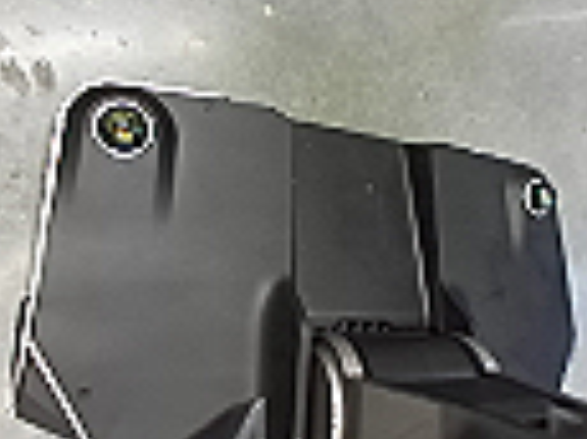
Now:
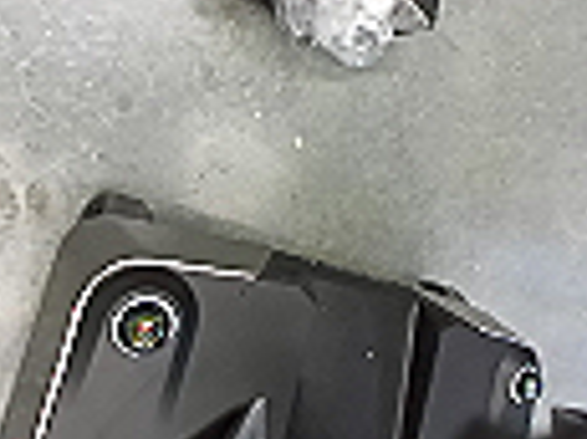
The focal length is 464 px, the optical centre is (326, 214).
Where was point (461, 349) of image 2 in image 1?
[457, 166]
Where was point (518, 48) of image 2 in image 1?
out of view
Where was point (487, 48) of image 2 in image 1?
out of view
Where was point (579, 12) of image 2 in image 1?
out of view
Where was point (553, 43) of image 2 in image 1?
out of view
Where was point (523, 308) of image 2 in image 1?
hidden
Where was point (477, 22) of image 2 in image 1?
out of view
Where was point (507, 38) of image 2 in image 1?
out of view
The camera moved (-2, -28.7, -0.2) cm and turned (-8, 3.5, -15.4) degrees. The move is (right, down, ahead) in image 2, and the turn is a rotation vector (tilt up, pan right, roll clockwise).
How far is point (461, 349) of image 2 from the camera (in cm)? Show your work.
In image 1: (457, 166)
Lens distortion: small
Without the rotation = (457, 166) rotated by (8, -3.5, 15.4) degrees = (446, 135)
Disparity in y = 135 - 349 = -214 px
Pixels from centre = 135 - 214 = -79 px
Depth = (focal length × move down - pixels from centre × move ahead) / disparity = (464 × (-28.7) - (-79) × (-0.2)) / (-214) = (-13316.8 - 15.8) / (-214) = -13332.6 / (-214) = 62.3 cm
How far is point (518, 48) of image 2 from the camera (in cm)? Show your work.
In image 1: out of view, so can't triangulate
Estimated depth ≈ 97.8 cm
